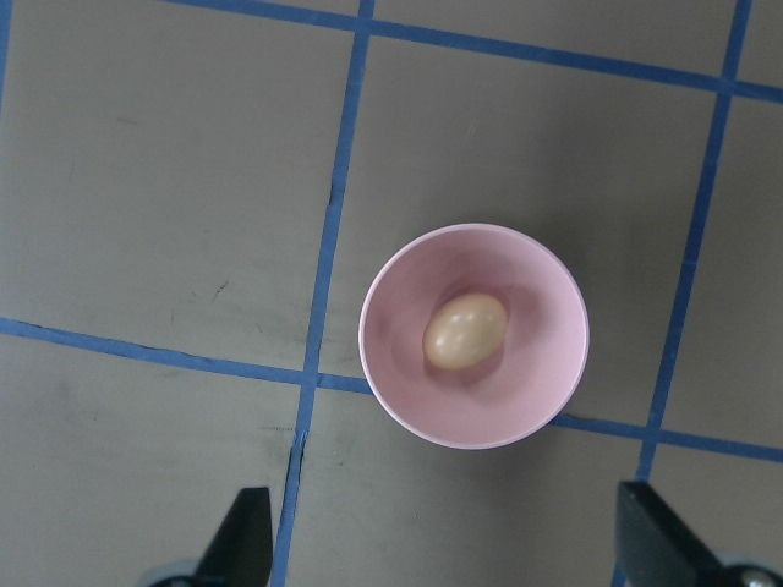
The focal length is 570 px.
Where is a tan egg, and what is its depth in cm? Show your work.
Position in the image: (466, 330)
Opposite edges: (434, 363), (497, 300)
Apparent size = √((497 - 434)² + (363 - 300)²) = 89 px
True size ≈ 5.7 cm
Distance from the camera = focal length × true size / apparent size = 570 × 5.7 / 89 = 36.5 cm
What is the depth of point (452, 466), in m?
0.396
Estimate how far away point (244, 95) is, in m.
0.374
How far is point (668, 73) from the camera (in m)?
0.366
